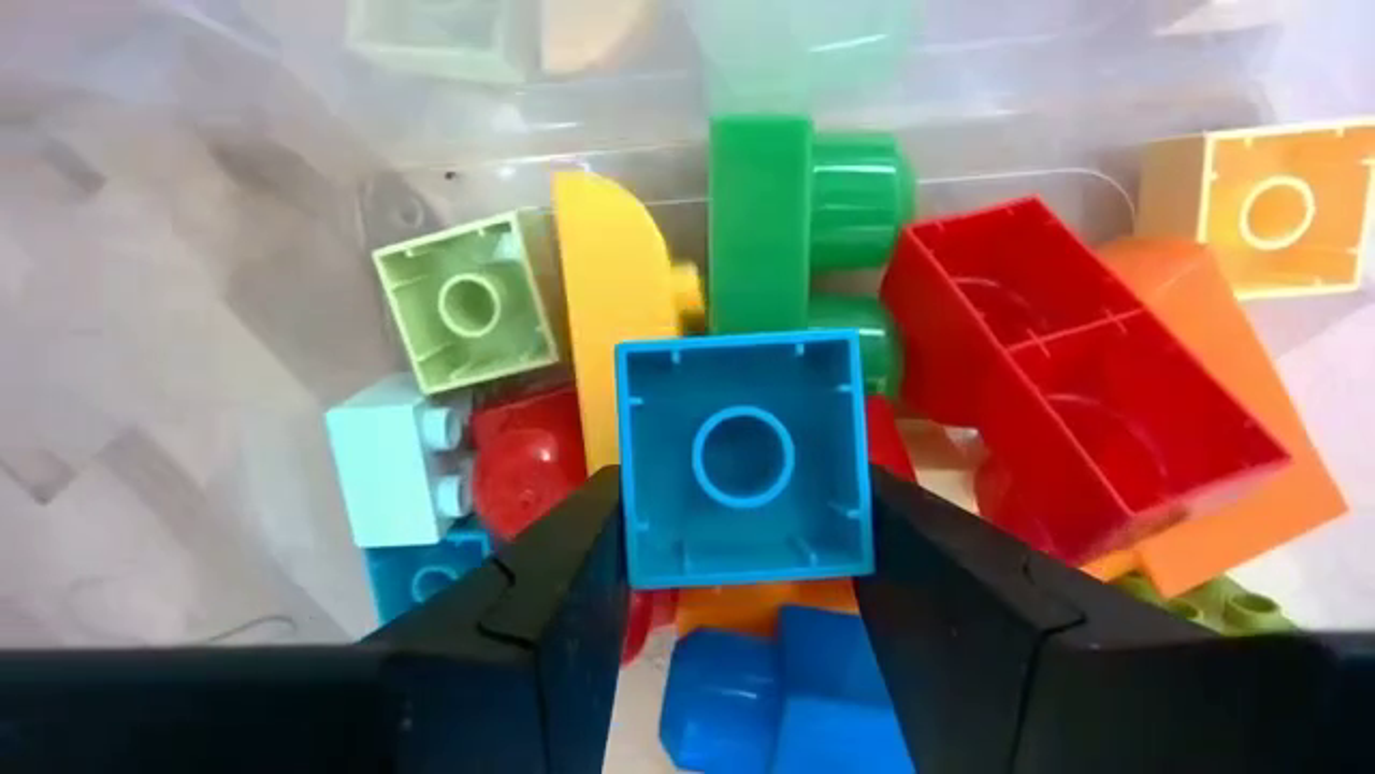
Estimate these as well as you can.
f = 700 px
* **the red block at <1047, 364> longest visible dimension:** 6.5 cm
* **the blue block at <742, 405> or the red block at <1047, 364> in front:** The blue block
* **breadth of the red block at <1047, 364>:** 3.5 cm
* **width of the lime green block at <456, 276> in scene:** 3.0 cm
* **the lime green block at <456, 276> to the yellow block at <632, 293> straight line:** 4.2 cm
